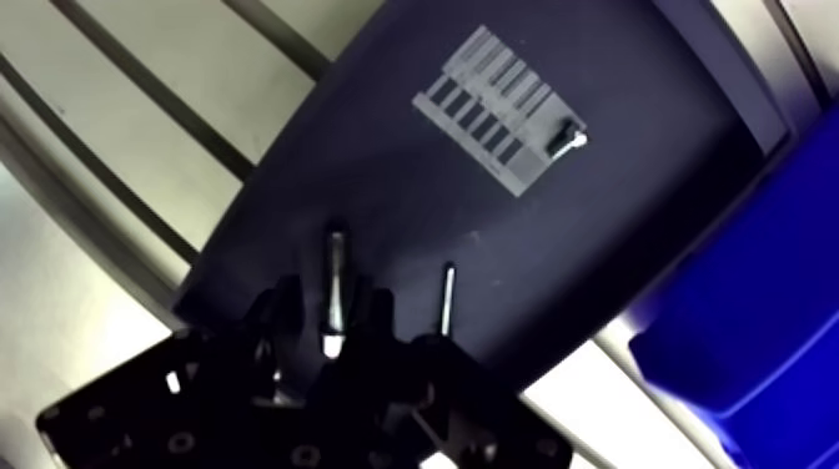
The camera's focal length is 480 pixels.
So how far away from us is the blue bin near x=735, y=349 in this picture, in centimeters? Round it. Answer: approx. 13 cm
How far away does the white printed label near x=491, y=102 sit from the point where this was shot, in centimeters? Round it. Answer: approx. 15 cm
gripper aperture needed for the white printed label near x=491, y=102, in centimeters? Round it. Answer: approx. 5 cm
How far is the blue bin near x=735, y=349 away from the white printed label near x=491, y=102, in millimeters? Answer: approx. 118 mm
